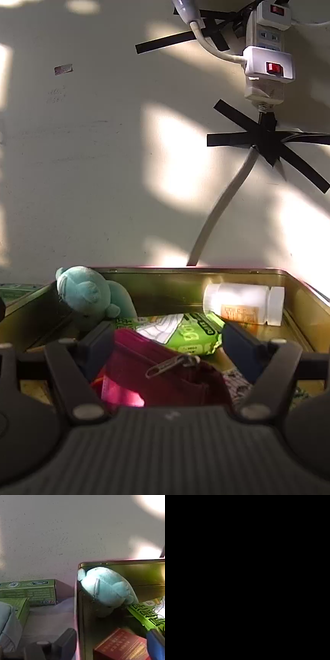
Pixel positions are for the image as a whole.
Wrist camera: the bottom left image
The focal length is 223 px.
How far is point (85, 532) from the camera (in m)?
0.386
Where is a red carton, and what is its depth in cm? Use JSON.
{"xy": [122, 655], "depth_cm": 24.6}
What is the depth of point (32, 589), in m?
0.382
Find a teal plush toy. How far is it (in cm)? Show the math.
Pixel: (107, 590)
Edges: (90, 596), (123, 577)
Span in pixels = sqrt((123 - 90)**2 + (596 - 577)**2) = 38 px
Physical span ~ 5.3 cm
Distance = focal length * physical span / span in pixels = 223 * 5.3 / 38 = 31.1 cm
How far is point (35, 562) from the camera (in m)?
0.392
